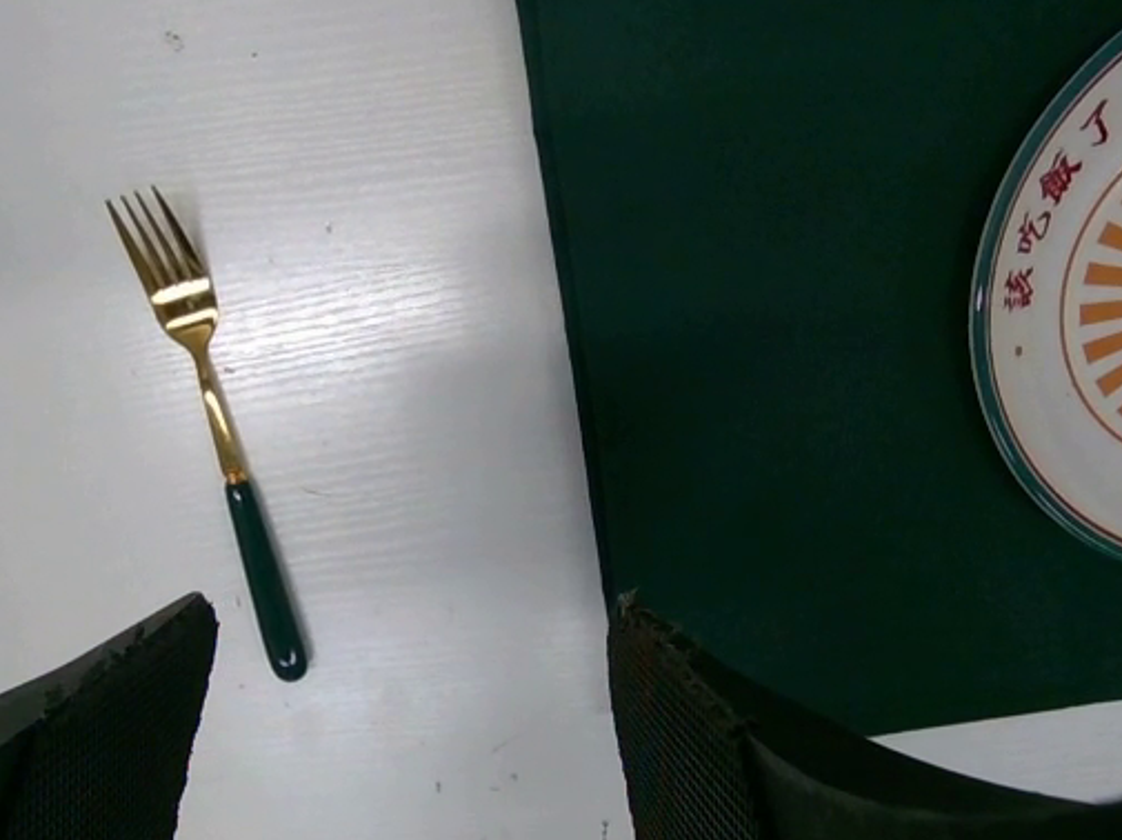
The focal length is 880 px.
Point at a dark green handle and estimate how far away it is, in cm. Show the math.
Position in the image: (265, 581)
Endpoints: (237, 482), (294, 681)
Apparent size = √((294 − 237)² + (681 − 482)²) = 207 px
True size ≈ 8.3 cm
Distance = focal length × true size / apparent size = 880 × 8.3 / 207 = 35.3 cm
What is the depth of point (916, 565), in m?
0.325
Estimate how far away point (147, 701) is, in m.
0.119
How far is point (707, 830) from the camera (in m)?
0.094
